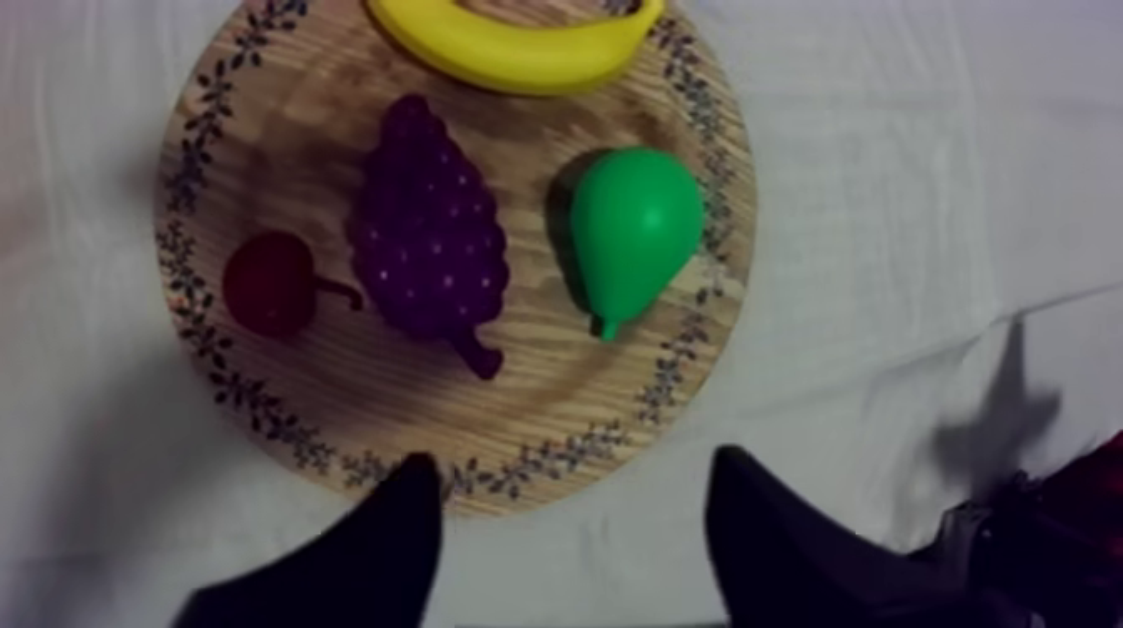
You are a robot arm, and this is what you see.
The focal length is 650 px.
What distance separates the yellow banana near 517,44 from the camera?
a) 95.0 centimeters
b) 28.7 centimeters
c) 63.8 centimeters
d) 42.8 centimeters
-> b
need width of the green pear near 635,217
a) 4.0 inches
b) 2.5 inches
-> b
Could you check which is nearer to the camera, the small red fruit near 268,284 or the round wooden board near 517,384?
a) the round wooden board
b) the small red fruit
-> b
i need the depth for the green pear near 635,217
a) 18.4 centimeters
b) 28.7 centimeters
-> b
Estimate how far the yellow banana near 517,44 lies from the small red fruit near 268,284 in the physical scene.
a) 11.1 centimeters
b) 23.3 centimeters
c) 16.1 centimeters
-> c
